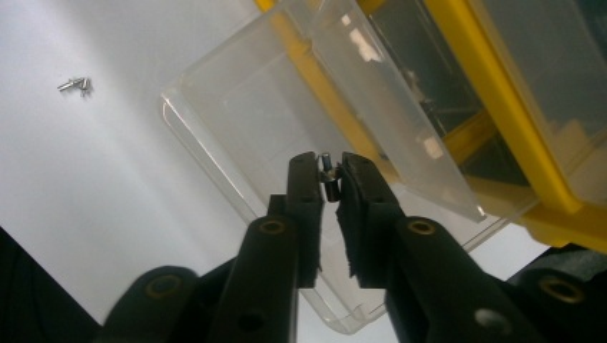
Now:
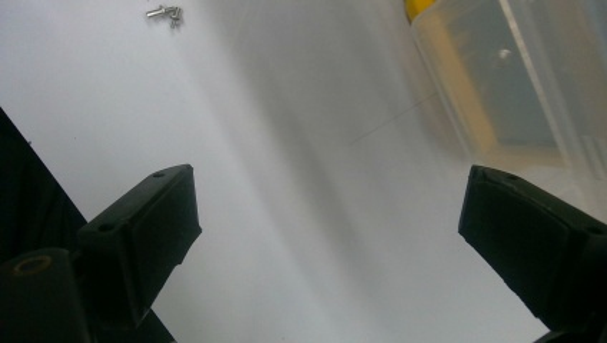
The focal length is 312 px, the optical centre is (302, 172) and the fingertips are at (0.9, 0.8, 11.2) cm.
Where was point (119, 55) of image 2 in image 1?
[43, 123]
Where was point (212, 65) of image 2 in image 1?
[123, 121]
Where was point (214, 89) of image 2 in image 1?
[127, 141]
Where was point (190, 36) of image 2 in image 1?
[101, 100]
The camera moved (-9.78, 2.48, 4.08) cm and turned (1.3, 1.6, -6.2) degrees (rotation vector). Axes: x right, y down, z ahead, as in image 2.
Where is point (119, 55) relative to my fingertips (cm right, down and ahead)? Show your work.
Match in image 1: (43, 123)
Lens distortion: small
Corrected for the turn = (43, 123) rotated by (-1.3, -1.6, 6.2) degrees = (36, 100)
Shift in x = 36 − 119 = -83 px
Pixels from centre = 36 − 302 = -266 px
Depth = (focal length × move right − pixels from centre × move ahead) / shift = (312 × (-9.78) − (-266) × 4.08) / (-83) = (-3051.36 − (-1085.28)) / (-83) = -1966.08 / (-83) = 23.7 cm
Right of the camera ≈ -14.1 cm
Down from the camera ≈ -9.0 cm
Offset = (right, down, depth) − fingertips = (-14.1, -9.0, 23.7) − (0.9, 0.8, 11.2) = (-15.0, -9.8, 12.5) cm
Would the fingertips close on that exact spot? no
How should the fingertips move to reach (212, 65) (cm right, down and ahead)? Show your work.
Match in image 1: (123, 121)
Lens distortion: small
Corrected for the turn = (123, 121) rotated by (-1.3, -1.6, 6.2) degrees = (118, 108)
Shift in x = 118 − 212 = -94 px
Pixels from centre = 118 − 302 = -184 px
Depth = (focal length × move right − pixels from centre × move ahead) / shift = (312 × (-9.78) − (-184) × 4.08) / (-94) = (-3051.36 − (-750.72)) / (-94) = -2300.64 / (-94) = 24.5 cm
Right of the camera = (x − centre x) × depth / focal length = (212 − 302) × 24.5 / 312 = -7.1 cm
Down from the camera = (y − centre y) × depth / focal length = (65 − 172) × 24.5 / 312 = -8.4 cm
Offset = (right, down, depth) − fingertips = (-7.1, -8.4, 24.5) − (0.9, 0.8, 11.2) = (-8.0, -9.2, 13.3) cm
Would the fingertips close on that exact spot? no
